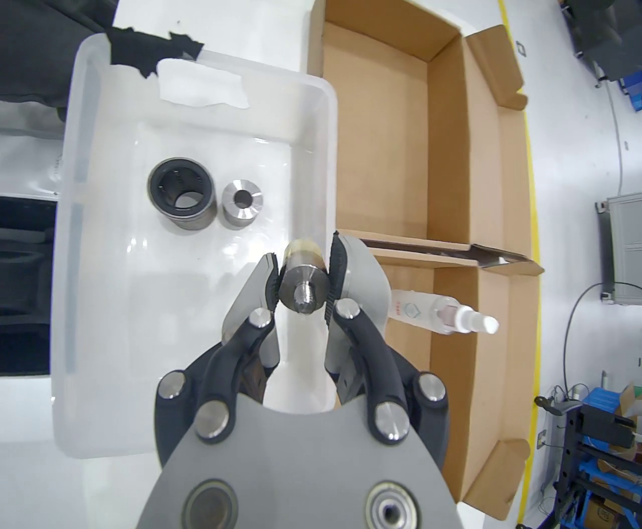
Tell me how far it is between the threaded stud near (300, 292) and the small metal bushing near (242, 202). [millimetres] The distance is about 166 mm.
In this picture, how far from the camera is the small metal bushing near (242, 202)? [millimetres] That's 243 mm.
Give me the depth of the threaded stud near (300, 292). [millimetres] Maybe 109 mm.
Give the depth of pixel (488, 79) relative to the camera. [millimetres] Looks like 390 mm.
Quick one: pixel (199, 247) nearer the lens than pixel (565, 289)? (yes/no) Yes
